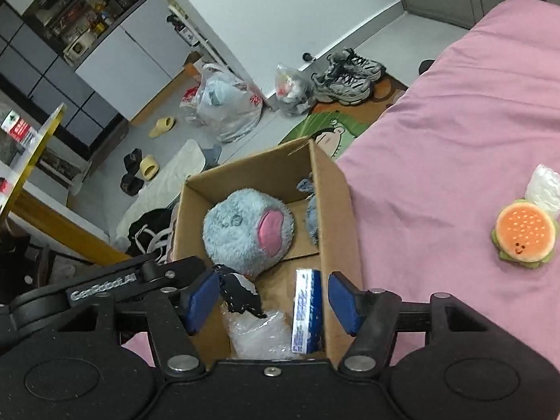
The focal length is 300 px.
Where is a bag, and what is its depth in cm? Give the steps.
Position in the image: (227, 105)
Edge pixels: (204, 121), (244, 81)
Apparent size = sqrt((244 - 204)^2 + (121 - 81)^2) = 57 px
True size ≈ 23.8 cm
Distance = focal length * true size / apparent size = 300 * 23.8 / 57 = 125.3 cm
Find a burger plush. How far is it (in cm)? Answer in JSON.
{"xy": [524, 233], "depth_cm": 17.4}
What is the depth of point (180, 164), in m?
1.434
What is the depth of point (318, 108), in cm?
112.7
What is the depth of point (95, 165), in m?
2.351
